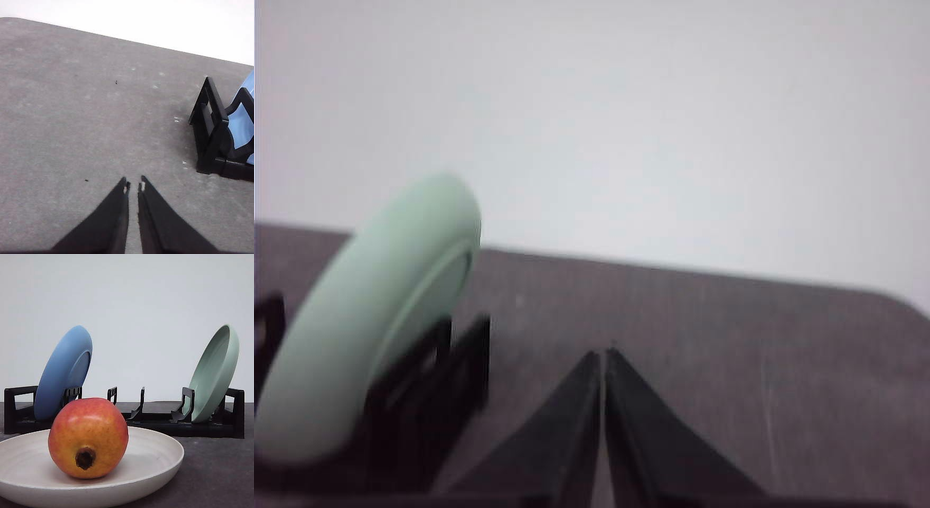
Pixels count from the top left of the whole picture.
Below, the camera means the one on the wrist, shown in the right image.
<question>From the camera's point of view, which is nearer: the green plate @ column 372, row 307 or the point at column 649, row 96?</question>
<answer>The green plate @ column 372, row 307 is nearer.</answer>
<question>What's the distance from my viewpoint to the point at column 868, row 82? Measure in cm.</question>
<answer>It's 63.1cm away.</answer>
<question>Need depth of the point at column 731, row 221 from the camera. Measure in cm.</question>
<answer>The depth is 70.9cm.</answer>
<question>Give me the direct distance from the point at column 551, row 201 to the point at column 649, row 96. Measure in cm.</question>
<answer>roughly 20.6cm</answer>
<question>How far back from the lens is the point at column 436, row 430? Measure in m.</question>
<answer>Maybe 0.294m.</answer>
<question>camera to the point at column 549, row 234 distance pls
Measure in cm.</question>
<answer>That's 73.7cm.</answer>
